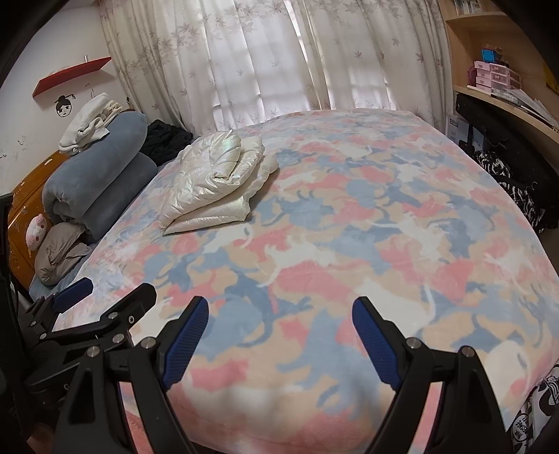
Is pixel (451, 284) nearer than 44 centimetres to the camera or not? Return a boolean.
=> True
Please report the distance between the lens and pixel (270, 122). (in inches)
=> 47.3 inches.
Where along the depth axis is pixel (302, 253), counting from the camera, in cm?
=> 41.0 centimetres.
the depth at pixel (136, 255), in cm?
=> 51.8 centimetres.
